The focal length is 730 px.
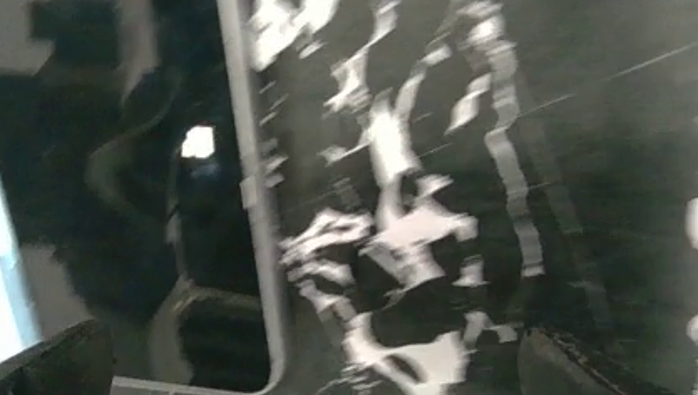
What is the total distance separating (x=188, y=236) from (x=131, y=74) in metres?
0.039

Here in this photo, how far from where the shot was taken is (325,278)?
0.547ft

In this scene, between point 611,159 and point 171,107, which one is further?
point 171,107

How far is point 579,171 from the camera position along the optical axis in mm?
142

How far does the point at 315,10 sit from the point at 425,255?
0.056 meters

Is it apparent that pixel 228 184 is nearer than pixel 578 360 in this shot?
No

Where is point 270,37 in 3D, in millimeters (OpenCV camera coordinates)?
(-16, -33, 153)

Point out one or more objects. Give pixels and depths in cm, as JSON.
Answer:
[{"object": "phone", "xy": [126, 129], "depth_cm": 16.7}]

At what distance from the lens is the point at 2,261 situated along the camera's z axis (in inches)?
7.49

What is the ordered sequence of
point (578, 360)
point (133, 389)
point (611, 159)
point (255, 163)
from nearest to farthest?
point (578, 360) → point (611, 159) → point (255, 163) → point (133, 389)

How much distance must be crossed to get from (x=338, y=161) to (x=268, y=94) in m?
0.021

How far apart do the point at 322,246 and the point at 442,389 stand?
0.143 ft

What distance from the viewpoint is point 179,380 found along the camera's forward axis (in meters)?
0.186

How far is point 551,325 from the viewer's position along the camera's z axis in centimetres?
15.3

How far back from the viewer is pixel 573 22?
0.443 ft

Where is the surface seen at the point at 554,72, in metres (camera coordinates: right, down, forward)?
(0.039, -0.023, 0.138)

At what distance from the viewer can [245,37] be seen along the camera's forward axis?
155 mm

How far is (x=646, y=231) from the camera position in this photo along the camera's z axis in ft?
0.465
